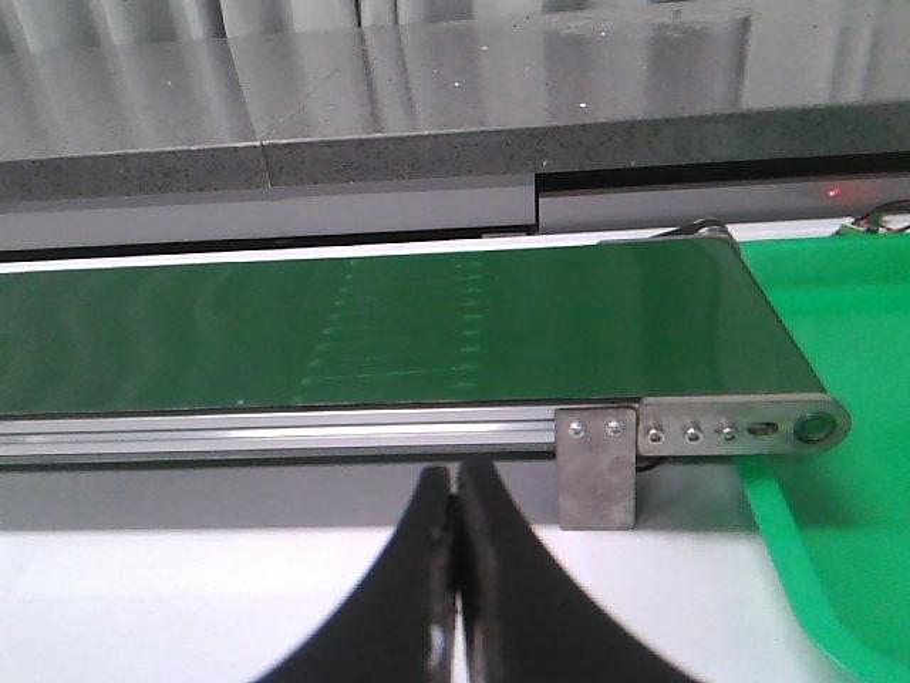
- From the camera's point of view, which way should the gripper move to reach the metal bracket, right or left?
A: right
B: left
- A
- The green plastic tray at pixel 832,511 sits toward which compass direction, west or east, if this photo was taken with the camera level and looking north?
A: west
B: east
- B
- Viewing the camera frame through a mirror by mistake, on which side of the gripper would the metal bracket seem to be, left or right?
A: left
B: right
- A
